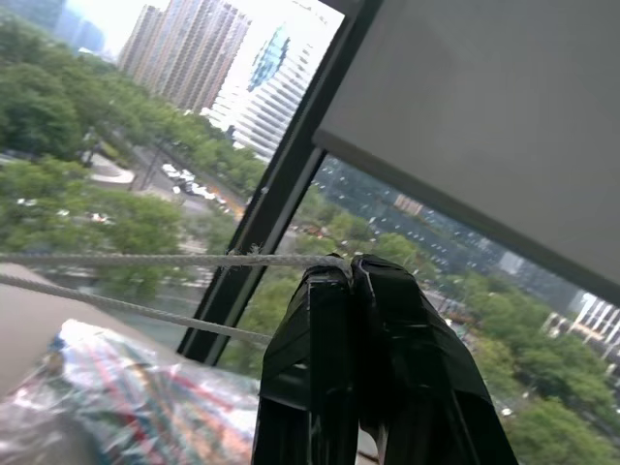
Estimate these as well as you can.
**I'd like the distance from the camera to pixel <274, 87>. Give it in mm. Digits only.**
800

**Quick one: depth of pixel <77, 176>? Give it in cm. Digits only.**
86.3

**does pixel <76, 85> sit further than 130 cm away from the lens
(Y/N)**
N

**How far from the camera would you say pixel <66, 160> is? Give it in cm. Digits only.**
85.6

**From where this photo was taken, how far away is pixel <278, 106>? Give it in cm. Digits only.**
80.6

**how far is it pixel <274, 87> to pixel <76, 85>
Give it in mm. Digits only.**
446

